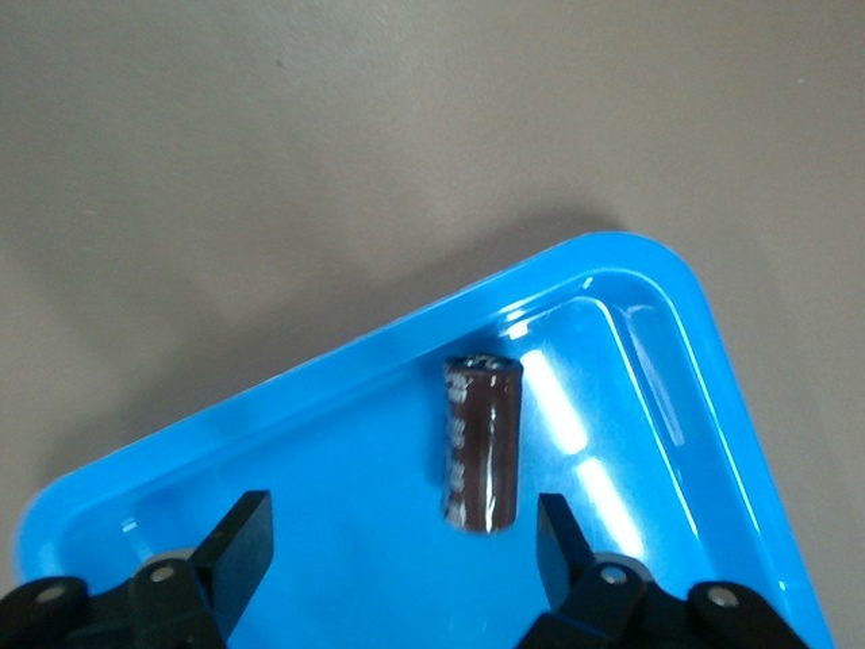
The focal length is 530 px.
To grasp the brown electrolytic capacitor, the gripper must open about 26 mm.
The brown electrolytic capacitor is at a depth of 186 mm.
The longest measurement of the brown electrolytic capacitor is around 66 mm.
